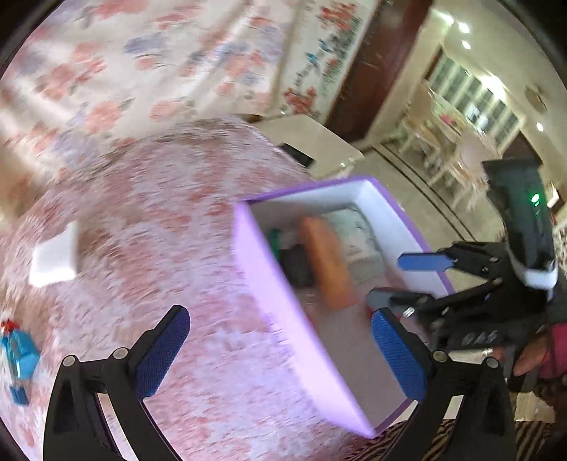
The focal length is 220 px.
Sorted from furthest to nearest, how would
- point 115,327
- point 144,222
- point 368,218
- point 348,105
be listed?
1. point 348,105
2. point 368,218
3. point 144,222
4. point 115,327

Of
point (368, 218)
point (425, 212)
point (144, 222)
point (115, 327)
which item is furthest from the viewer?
point (425, 212)

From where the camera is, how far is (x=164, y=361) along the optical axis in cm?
7.7

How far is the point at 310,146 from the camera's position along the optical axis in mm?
972

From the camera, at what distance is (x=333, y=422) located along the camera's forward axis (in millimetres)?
218

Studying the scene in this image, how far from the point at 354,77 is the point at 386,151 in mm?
1380

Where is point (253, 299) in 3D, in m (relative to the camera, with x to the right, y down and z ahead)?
(-0.038, 0.078, 0.302)

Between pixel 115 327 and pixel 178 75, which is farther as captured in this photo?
pixel 178 75

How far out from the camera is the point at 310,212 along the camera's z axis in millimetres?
342

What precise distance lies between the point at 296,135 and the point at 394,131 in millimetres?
2433

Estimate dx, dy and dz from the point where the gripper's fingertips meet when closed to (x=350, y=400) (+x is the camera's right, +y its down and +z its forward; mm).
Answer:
(64, 105, 22)

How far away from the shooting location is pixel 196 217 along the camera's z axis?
349 millimetres

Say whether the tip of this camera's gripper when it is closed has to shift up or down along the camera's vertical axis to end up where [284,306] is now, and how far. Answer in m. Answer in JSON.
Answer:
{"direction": "down", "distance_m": 0.026}

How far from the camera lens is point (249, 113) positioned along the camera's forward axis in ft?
2.84

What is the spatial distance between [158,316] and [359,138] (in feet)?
8.21

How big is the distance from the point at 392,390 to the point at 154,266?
425 mm

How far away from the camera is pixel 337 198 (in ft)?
1.13

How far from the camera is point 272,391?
24.1cm

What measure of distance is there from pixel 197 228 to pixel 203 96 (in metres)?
0.62

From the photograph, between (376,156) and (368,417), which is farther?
(376,156)

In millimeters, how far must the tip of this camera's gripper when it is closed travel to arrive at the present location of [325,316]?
200

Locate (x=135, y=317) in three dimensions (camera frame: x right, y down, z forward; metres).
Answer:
(-0.203, 0.102, 0.245)

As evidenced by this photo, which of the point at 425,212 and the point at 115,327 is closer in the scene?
the point at 115,327

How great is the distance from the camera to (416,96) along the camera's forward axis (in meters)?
1.92

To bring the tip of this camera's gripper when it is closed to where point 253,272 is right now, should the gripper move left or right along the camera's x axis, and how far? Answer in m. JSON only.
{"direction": "left", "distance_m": 0.033}

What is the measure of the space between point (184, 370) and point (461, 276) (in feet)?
7.73

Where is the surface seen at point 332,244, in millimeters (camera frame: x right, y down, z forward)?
(77, 0, 313)
